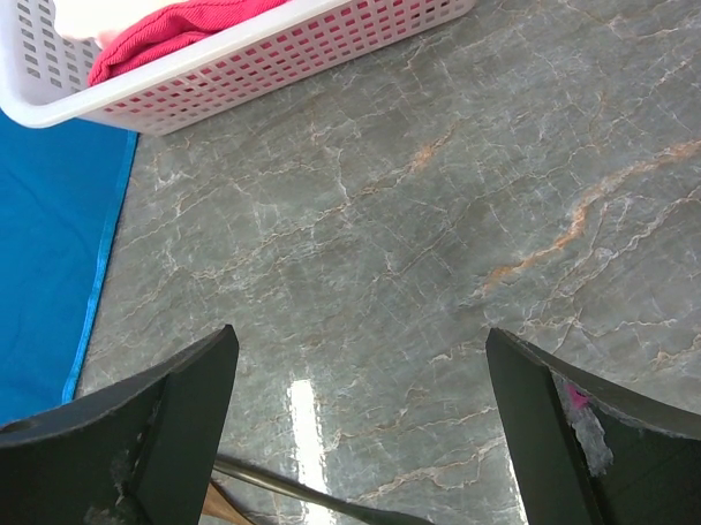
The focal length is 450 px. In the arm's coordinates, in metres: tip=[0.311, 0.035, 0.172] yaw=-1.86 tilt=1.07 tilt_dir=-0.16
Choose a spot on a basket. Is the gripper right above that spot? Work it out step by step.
Basket: pixel (303, 37)
Going straight down, the gripper lands at: (418, 352)
Gap right in the image ~ -0.057 m
Gap up in the image ~ 0.193 m
Image right, in the arm's axes = (cos(yaw), sin(yaw)) = (cos(-1.86), sin(-1.86)) = (-0.285, -0.958)
Image up, in the arm's axes = (-sin(yaw), cos(yaw)) = (0.958, -0.285)
Move = gap right * image right + gap up * image up = -0.057 * (-0.285, -0.958) + 0.193 * (0.958, -0.285) = (0.201, 0.000) m
Target = tip + move = (0.311, 0.035) + (0.201, 0.000) = (0.512, 0.035) m
Length of the move = sqrt(0.201**2 + 0.000**2) = 0.201 m
Lined up (within 0.02 m)? 0.201 >= 0.02, so no
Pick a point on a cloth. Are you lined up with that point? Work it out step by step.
Cloth: pixel (65, 173)
Going straight down, the gripper lands at: (418, 352)
Gap right in the image ~ -0.297 m
Gap up in the image ~ 0.155 m
Image right, in the arm's axes = (cos(yaw), sin(yaw)) = (cos(-1.86), sin(-1.86)) = (-0.285, -0.958)
Image up, in the arm's axes = (-sin(yaw), cos(yaw)) = (0.958, -0.285)
Move = gap right * image right + gap up * image up = -0.297 * (-0.285, -0.958) + 0.155 * (0.958, -0.285) = (0.233, 0.240) m
Target = tip + move = (0.311, 0.035) + (0.233, 0.240) = (0.544, 0.275) m
Length of the move = sqrt(0.233**2 + 0.240**2) = 0.334 m
Lined up (within 0.02 m)? 0.334 >= 0.02, so no
